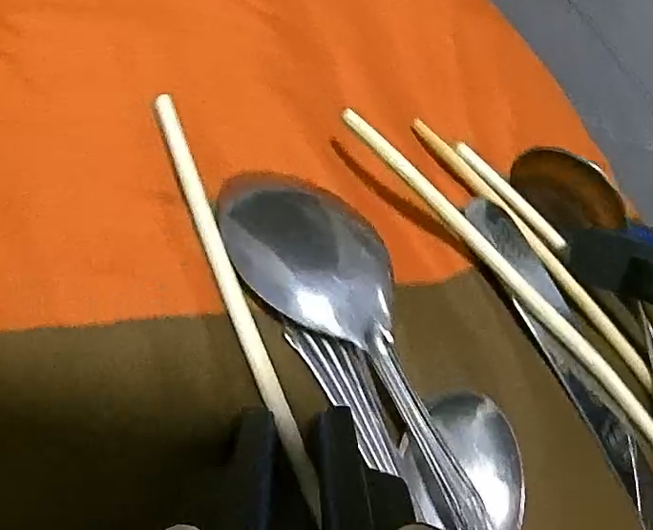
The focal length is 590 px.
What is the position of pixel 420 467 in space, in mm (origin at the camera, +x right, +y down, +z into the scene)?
(22, 46, 127)

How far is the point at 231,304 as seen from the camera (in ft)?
0.432

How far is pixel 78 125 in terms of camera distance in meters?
0.140

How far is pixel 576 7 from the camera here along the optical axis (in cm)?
70.5

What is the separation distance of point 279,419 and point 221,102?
9.1cm

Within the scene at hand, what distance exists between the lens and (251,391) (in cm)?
12.6

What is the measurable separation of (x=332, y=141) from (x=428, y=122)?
42 mm

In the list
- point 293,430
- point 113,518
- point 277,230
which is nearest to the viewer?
point 113,518

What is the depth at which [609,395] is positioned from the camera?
162 mm

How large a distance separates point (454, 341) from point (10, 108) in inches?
5.26

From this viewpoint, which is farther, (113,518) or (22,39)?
(22,39)

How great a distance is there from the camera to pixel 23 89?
139 mm

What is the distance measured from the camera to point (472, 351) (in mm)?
153

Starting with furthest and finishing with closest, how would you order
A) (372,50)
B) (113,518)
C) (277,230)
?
(372,50), (277,230), (113,518)

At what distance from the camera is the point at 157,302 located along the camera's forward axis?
0.417 feet

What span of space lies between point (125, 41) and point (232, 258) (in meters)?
0.079

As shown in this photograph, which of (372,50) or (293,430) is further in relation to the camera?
(372,50)

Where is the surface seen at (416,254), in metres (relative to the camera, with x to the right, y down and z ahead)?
(0.025, -0.003, 0.162)

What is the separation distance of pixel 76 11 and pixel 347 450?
5.89 inches

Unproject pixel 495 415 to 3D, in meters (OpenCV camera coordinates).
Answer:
(0.042, 0.037, 0.138)

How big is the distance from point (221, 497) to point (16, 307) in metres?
0.062

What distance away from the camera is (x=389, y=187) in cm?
17.1

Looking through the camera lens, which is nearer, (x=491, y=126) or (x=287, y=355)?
(x=287, y=355)
